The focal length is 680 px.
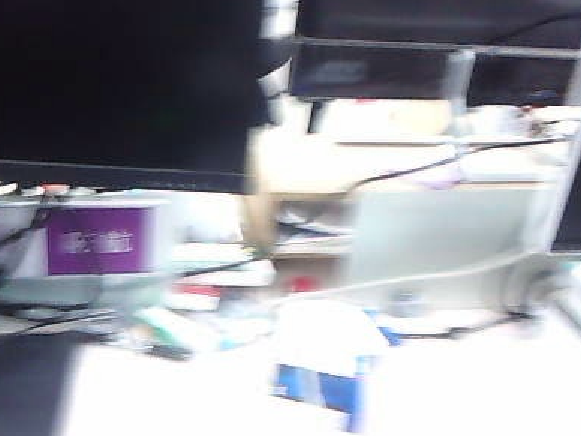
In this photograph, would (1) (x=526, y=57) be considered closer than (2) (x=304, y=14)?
No

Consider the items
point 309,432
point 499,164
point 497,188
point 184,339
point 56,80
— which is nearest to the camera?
point 56,80

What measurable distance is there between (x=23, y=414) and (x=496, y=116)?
31.74 inches

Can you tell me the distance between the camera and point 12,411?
61.4 cm

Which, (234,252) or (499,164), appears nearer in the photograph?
(234,252)

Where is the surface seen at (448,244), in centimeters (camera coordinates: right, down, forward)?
(18.7, 3.2, 83.0)

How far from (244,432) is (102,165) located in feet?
0.992

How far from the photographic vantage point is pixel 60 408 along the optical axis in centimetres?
62.7

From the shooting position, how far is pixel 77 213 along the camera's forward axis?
26.59 inches

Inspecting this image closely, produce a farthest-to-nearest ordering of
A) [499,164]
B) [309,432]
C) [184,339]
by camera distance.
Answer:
[499,164]
[184,339]
[309,432]

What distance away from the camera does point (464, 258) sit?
0.845 m

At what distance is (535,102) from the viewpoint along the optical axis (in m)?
0.988

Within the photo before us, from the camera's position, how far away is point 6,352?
684 mm

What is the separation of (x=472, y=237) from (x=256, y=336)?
0.284 meters

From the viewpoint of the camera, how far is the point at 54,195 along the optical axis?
67.2 centimetres

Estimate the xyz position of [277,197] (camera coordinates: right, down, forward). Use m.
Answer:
(-0.015, -0.025, 0.824)

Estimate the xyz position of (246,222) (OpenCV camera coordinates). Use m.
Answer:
(-0.058, 0.006, 0.893)

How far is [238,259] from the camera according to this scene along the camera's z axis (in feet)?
2.676

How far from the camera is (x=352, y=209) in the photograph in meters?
0.847

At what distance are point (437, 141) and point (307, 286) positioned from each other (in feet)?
1.073

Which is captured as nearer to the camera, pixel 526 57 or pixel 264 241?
pixel 264 241

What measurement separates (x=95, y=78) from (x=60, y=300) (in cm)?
33.0

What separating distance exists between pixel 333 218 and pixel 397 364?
194mm
